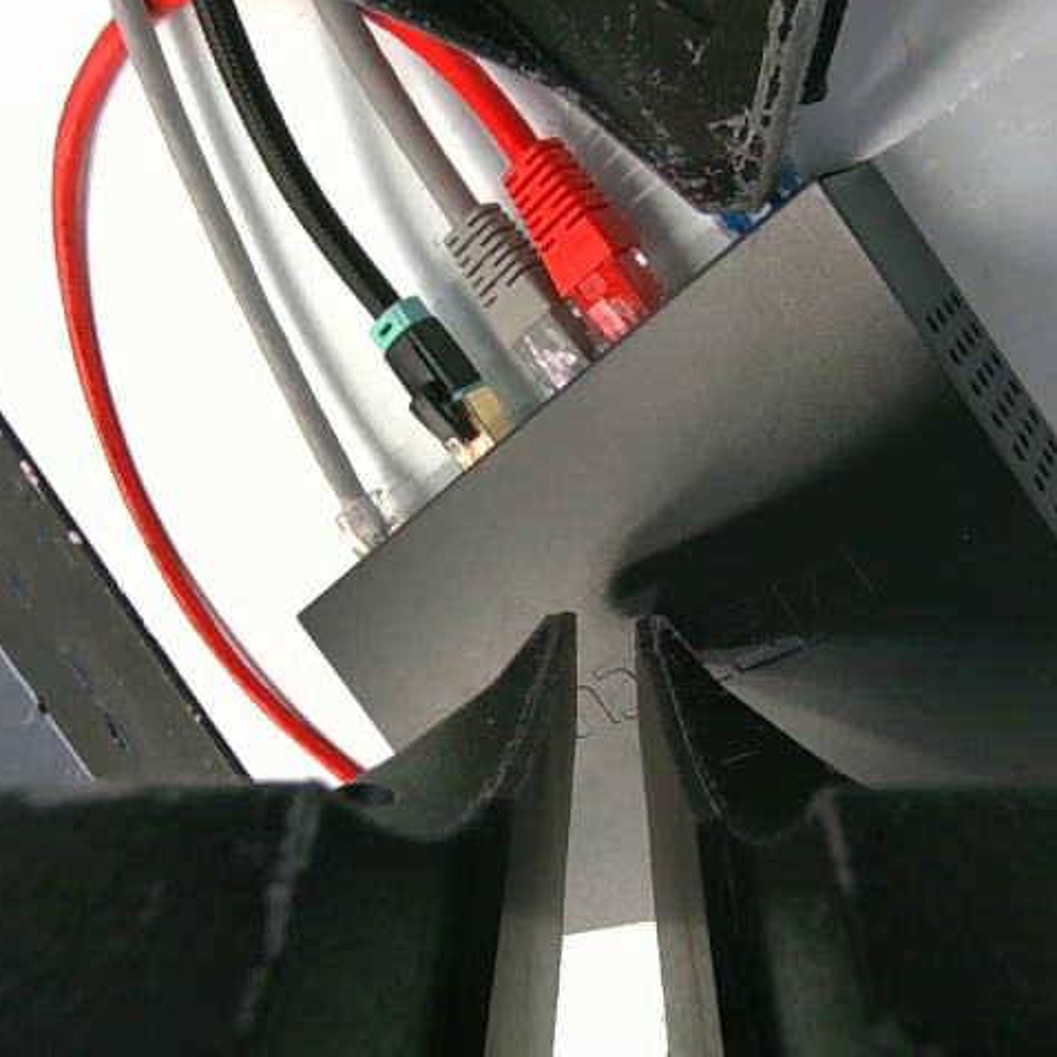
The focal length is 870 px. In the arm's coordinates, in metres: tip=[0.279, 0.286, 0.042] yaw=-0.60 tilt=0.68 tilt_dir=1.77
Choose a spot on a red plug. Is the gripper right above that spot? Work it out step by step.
Red plug: at (600, 273)
Going straight down, the gripper lands at: (626, 614)
Offset right in the image ≈ -0.009 m
Offset up in the image ≈ 0.057 m
Image right, in the arm's axes = (cos(yaw), sin(yaw)) = (cos(-0.60), sin(-0.60)) = (0.825, -0.565)
Image up, in the arm's axes = (-sin(yaw), cos(yaw)) = (0.565, 0.825)
Move = offset right × image right + offset up × image up = -0.009 × (0.825, -0.565) + 0.057 × (0.565, 0.825) = (0.025, 0.052) m
New position = tip + move = (0.279, 0.286) + (0.025, 0.052) = (0.304, 0.338) m
Length of the move = √(0.025² + 0.052²) = 0.058 m
Lined up (within 0.02 m)? 0.058 ≥ 0.02, so no
